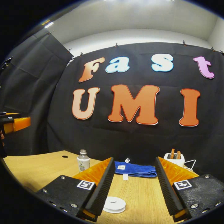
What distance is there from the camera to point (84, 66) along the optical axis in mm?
1052

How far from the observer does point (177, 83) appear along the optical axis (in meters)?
0.577

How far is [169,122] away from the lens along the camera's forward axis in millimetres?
568

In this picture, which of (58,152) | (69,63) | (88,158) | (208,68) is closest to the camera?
(88,158)

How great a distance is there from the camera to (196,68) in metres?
0.519

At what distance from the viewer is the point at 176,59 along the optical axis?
24.48 inches

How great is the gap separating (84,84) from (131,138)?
70.4cm

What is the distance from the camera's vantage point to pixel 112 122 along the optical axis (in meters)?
0.734

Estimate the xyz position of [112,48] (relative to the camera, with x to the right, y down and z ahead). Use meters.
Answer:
(-0.048, -0.881, 0.999)

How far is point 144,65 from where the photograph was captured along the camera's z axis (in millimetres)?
736

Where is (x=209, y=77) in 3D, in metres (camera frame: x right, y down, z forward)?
(0.721, -0.321, 0.447)

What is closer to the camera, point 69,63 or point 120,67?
point 120,67

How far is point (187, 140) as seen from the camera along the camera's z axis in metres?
0.497

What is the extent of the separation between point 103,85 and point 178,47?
0.881 metres

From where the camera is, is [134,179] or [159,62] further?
[159,62]

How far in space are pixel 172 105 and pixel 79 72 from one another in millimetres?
1044

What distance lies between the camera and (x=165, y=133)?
0.572 metres

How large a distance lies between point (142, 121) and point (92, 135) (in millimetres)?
419

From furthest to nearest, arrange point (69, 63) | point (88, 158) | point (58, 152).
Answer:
point (69, 63) > point (58, 152) > point (88, 158)

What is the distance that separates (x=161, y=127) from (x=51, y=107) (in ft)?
3.991

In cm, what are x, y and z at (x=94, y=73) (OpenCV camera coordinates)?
(-19.6, -43.7, 94.2)

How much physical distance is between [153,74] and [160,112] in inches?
13.60

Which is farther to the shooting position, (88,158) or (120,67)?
(120,67)
